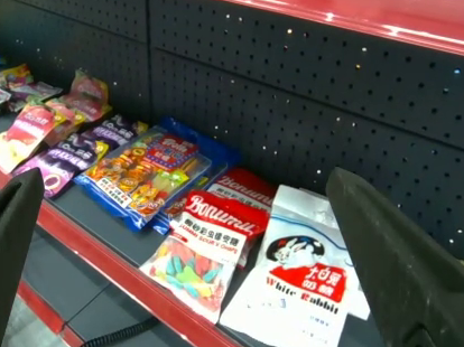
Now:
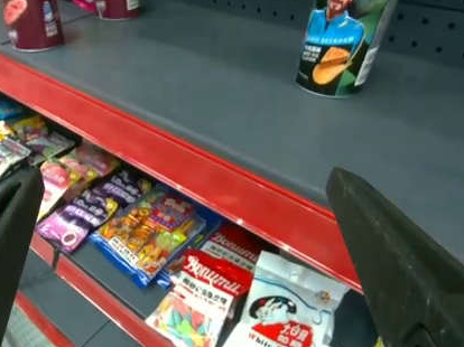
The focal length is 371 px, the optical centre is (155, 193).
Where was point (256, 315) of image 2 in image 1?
[274, 257]
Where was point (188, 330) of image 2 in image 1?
[192, 278]
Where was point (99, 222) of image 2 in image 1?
[86, 165]
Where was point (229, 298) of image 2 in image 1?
[241, 238]
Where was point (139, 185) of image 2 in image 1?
[134, 128]
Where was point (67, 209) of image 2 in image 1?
[50, 153]
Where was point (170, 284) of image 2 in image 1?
[170, 229]
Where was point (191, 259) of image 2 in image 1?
[194, 199]
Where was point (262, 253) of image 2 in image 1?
[280, 188]
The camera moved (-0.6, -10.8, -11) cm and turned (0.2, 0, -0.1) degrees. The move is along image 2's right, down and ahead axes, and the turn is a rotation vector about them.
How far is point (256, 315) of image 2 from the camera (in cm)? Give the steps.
In image 1: (274, 257)
Lens distortion: small
With the camera's turn undone = (274, 257) rotated by (-0.2, 0, 0.1) degrees = (274, 259)
Parallax in y = 259 - 315 = -56 px
Pixels from centre = 259 - 193 = 66 px
Depth = (focal length · move down - pixels from centre · move ahead) / parallax = (371 · (-10.8) - 66 · (-11)) / (-56) = (-4006.8 - (-726)) / (-56) = -3280.8 / (-56) = 58.6 cm
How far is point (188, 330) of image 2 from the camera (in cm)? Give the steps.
In image 1: (192, 278)
Lens distortion: small
With the camera's turn undone = (192, 278) rotated by (-0.2, 0, 0.1) degrees = (192, 279)
Parallax in y = 279 - 330 = -51 px
Pixels from centre = 279 - 193 = 86 px
Depth = (focal length · move down - pixels from centre · move ahead) / parallax = (371 · (-10.8) - 86 · (-11)) / (-51) = (-4006.8 - (-946)) / (-51) = -3060.8 / (-51) = 60.0 cm
